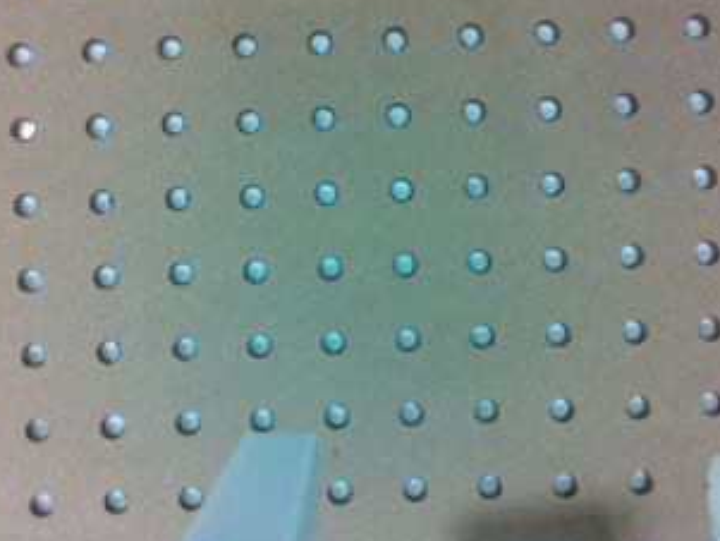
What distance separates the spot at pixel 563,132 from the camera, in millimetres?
I'd say 250mm.
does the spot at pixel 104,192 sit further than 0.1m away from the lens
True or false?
true
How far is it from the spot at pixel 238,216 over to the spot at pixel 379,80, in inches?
Estimated: 2.6in.
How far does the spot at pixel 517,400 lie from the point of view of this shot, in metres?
Maybe 0.252m.
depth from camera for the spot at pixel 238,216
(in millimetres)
That's 250mm.
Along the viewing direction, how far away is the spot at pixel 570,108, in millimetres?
It's roughly 250mm from the lens.
